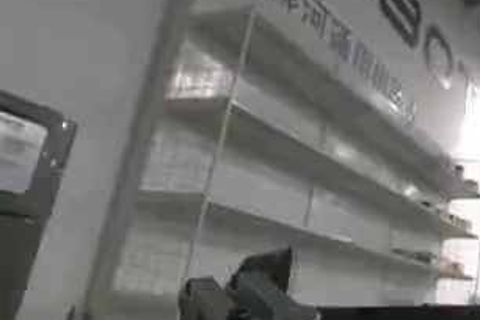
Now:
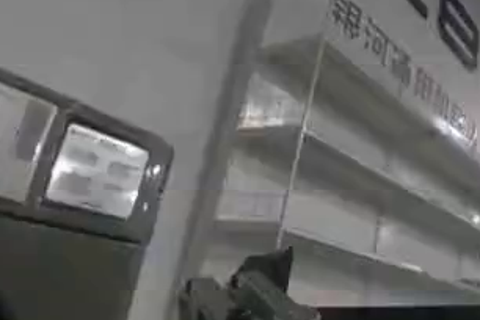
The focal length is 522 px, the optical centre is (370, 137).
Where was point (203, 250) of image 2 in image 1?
[128, 222]
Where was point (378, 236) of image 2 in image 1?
[309, 207]
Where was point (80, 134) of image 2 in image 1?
out of view
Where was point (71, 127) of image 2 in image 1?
out of view
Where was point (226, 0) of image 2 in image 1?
out of view
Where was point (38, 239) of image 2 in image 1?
out of view
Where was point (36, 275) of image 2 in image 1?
out of view
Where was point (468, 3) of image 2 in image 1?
out of view
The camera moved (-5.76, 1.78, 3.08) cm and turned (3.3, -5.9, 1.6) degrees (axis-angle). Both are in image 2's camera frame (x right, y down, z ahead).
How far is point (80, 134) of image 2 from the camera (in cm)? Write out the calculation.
In image 1: out of view, so can't triangulate
Depth ≈ 57.3 cm
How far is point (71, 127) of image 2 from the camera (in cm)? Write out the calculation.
In image 1: out of view, so can't triangulate
Depth ≈ 56.5 cm
